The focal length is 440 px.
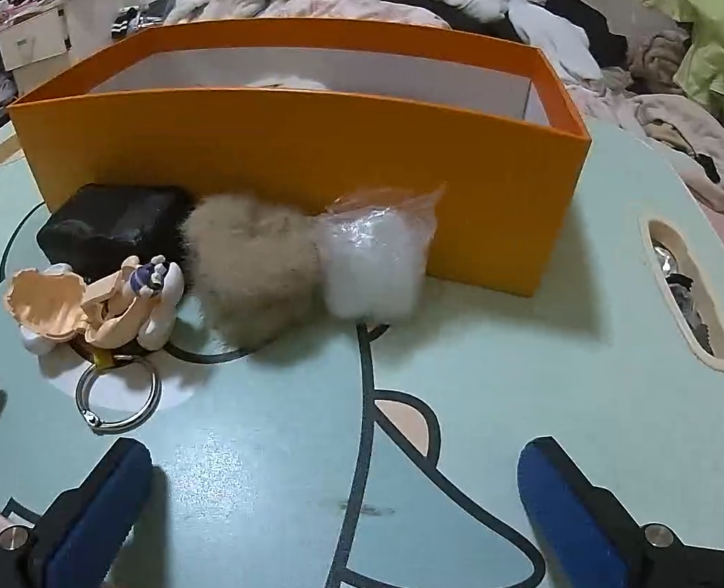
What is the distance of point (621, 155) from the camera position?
260 millimetres

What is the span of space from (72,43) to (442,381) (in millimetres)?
1497

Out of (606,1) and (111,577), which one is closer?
(111,577)

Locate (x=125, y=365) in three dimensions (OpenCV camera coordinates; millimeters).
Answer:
(-79, 23, 130)

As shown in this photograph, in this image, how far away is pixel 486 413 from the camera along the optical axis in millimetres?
125

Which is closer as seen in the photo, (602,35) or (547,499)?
(547,499)

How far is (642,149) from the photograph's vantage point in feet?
0.892

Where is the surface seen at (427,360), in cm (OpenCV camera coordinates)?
(2.1, 2.1, 13.8)

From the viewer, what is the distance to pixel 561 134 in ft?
0.360

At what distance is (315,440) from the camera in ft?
0.385

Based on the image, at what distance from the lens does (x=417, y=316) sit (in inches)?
5.93

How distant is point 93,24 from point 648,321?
1.595m

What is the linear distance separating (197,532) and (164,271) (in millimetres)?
74

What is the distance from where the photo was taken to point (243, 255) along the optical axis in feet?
0.419

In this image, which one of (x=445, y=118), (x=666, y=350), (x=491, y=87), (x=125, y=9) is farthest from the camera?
(x=125, y=9)

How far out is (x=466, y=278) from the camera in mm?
160

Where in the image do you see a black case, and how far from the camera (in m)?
(114, 226), 0.137 m

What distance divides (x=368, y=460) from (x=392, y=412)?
0.055 ft

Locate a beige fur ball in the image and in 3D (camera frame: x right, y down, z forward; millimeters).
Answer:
[249, 261], at (-33, -10, 127)

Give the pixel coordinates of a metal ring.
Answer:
[119,400]

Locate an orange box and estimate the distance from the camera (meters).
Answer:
(306, 162), 0.137 meters
